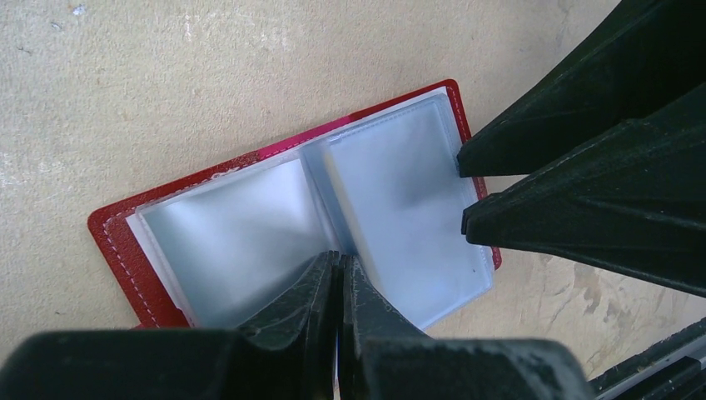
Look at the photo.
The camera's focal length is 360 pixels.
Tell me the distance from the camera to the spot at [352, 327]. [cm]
7.5 cm

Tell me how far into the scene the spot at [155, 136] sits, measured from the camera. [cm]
12.0 cm

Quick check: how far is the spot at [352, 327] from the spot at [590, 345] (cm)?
26.1 cm

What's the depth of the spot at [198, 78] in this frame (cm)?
12.6 cm

